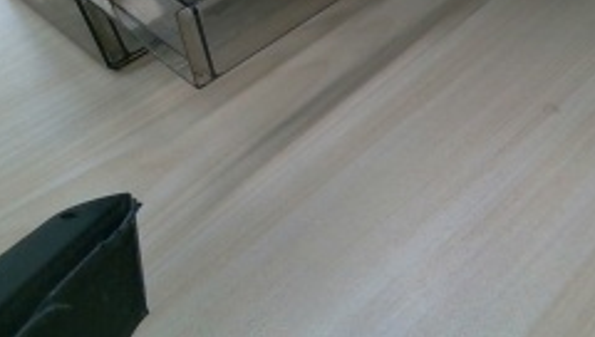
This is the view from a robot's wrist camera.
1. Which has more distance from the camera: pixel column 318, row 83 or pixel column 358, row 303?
Pixel column 318, row 83.
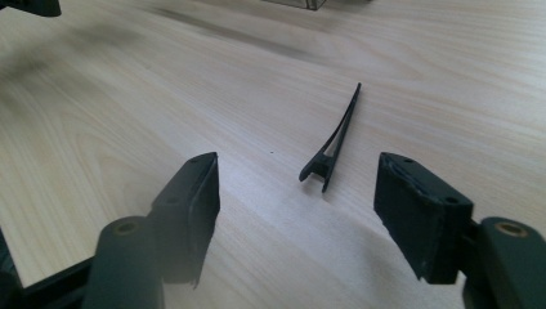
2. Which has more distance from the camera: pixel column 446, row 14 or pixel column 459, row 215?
Pixel column 446, row 14.
